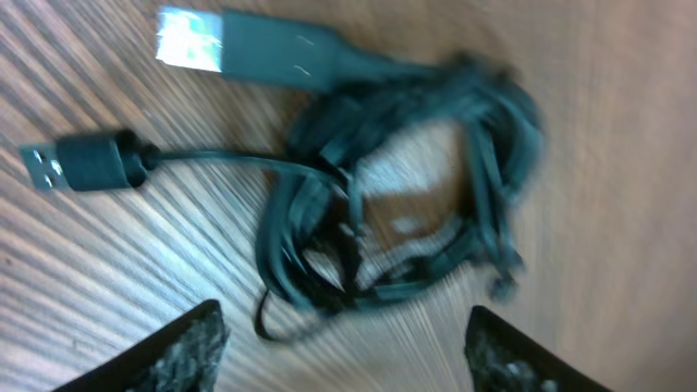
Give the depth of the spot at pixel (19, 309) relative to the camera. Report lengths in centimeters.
11.8 cm
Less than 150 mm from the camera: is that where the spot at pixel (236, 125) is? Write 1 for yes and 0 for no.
1
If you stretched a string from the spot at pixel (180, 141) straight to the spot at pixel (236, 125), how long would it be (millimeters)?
16 mm
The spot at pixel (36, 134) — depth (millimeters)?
87 mm
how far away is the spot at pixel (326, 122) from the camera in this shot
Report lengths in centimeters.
9.7 cm
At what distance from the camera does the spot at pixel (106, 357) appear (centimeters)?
14.4 cm
